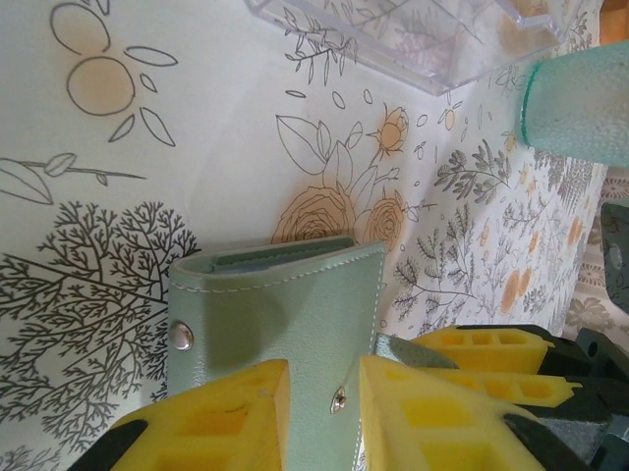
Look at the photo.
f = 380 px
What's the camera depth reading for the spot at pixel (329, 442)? 5.3 inches
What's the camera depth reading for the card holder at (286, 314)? 4.0 inches
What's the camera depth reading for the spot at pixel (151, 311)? 3.7 inches
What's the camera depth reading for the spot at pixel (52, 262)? 3.0 inches
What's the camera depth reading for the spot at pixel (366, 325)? 5.4 inches
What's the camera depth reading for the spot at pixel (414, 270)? 7.5 inches
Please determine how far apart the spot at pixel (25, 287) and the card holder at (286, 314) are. 2.2 inches
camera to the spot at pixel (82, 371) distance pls 3.4 inches
